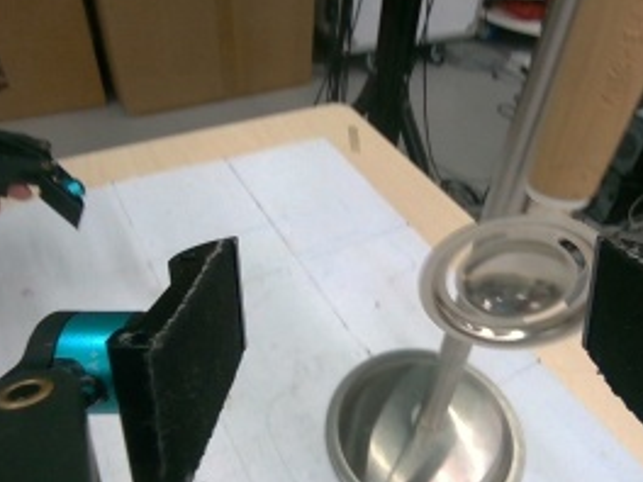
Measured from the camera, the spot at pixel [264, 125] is 73.0 centimeters away.
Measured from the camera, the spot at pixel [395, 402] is 39.4 centimeters away.
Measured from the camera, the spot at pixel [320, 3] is 214.6 centimeters away.
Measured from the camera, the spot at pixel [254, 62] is 200.1 centimeters away.
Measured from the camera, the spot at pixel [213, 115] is 195.7 centimeters away.
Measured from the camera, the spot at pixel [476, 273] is 21.1 centimeters away.
